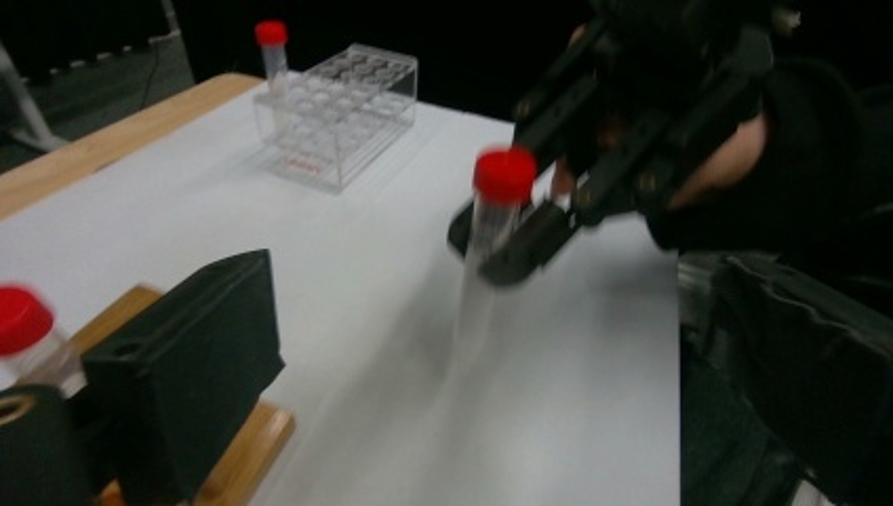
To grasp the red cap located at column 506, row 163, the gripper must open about 0.8 in.
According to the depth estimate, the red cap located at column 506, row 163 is 6.3 in from the camera.
